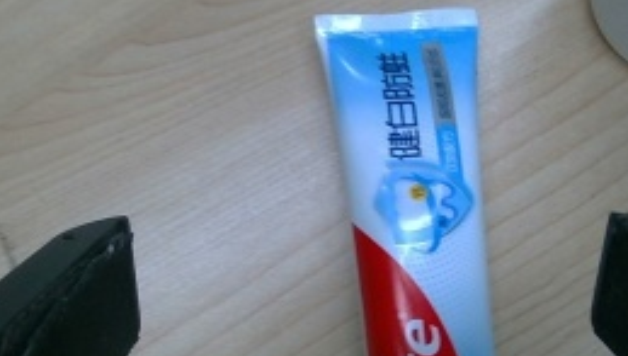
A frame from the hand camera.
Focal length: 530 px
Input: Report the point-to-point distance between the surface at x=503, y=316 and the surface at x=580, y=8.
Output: 11.7cm
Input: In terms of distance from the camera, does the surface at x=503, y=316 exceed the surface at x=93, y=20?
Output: no
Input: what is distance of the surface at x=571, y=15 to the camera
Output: 19.9cm
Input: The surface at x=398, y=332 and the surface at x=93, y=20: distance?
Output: 16.9cm
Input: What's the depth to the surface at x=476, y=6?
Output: 20.2cm
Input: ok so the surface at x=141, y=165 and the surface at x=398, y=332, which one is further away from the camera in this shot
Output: the surface at x=141, y=165
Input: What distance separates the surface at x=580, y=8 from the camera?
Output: 19.9cm
